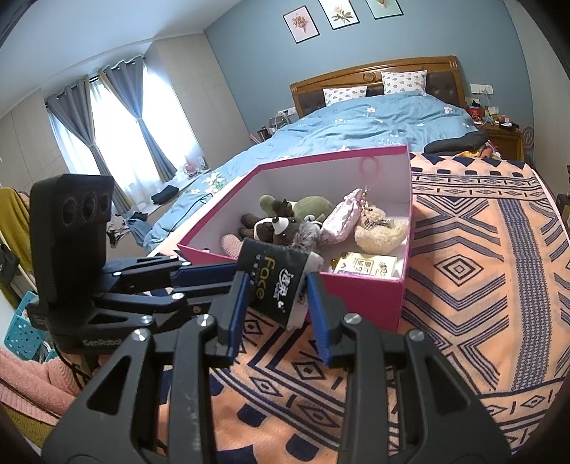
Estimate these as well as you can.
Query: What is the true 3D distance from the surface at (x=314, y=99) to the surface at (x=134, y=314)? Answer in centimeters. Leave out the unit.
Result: 239.3
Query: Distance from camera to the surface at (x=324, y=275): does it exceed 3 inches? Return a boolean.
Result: true
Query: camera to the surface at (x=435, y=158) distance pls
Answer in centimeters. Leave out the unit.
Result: 39.8
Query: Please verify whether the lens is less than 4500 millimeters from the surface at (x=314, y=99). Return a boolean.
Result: true
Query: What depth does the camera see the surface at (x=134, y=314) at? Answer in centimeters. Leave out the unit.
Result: 9.3
